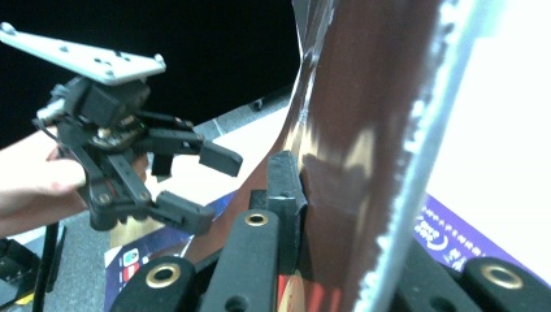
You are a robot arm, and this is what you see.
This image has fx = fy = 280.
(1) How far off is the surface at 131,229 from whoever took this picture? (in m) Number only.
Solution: 0.303
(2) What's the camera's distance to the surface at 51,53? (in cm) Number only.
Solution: 16.2
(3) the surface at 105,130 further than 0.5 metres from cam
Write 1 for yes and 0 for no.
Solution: 0
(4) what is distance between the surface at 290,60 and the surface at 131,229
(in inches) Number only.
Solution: 51.2
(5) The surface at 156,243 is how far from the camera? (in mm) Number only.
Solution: 266
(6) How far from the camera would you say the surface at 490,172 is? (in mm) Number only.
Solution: 255
